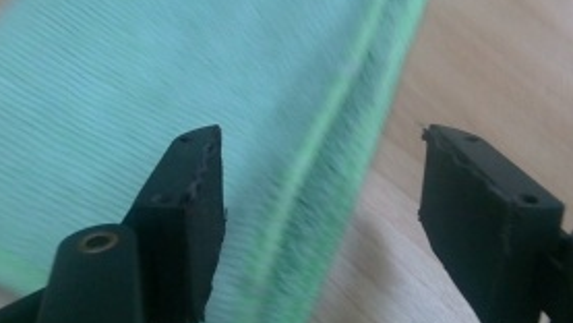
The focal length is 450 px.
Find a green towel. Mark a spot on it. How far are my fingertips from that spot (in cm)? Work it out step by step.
Where the fingertips would meet: pixel (319, 168), depth ~ 11.2 cm
Green towel: pixel (220, 7), depth ~ 16.3 cm
Ahead = object depth - fingertip depth = 16.3 - 11.2 = 5.1 cm
Right of the fingertips ~ -3.2 cm
Down from the fingertips ~ -5.5 cm
Straight-line distance = sqrt(ahead**2 + right**2 + down**2) = sqrt(5.1**2 + (-3.2)**2 + (-5.5)**2) = 8.2 cm
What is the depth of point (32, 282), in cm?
12.3
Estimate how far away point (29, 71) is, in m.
0.149
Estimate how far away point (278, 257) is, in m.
0.129
